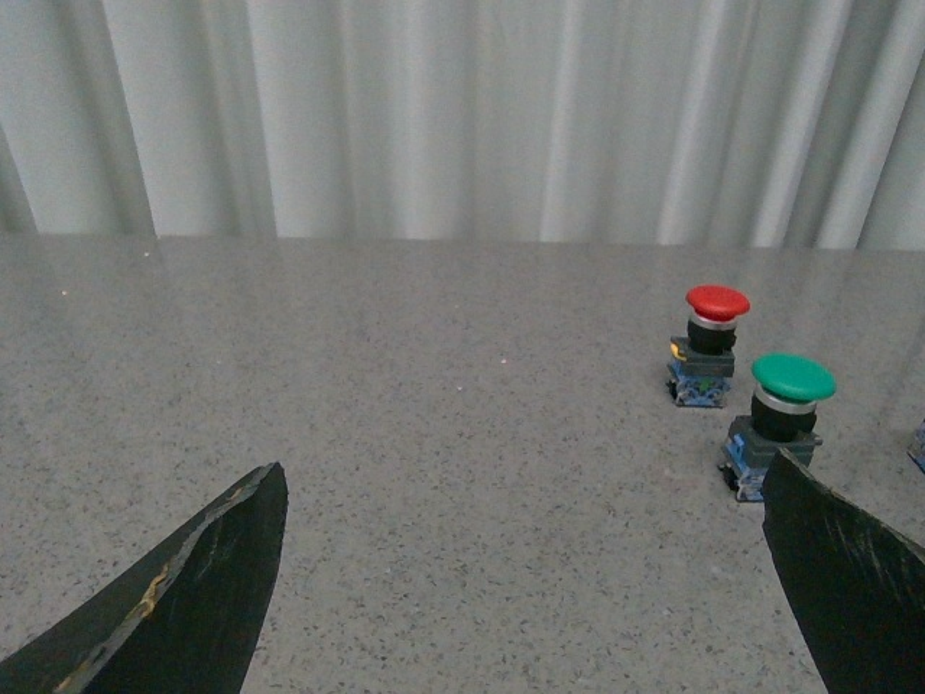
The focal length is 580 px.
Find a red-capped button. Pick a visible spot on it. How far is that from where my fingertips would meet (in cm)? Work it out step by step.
Where the fingertips would meet: pixel (512, 477), depth ≈ 10.2 cm
Red-capped button: pixel (717, 302), depth ≈ 35.7 cm
Ahead = object depth - fingertip depth = 35.7 - 10.2 = 25.5 cm
Right of the fingertips ≈ 15.0 cm
Down from the fingertips ≈ -5.4 cm
Distance = √(ahead² + right² + down²) = √(25.5² + 15.0² + (-5.4)²) = 30.1 cm
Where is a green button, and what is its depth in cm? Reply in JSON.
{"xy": [791, 376], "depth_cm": 28.6}
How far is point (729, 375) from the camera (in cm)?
37.7
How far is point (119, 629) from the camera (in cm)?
6.2
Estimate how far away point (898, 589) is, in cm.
7.2
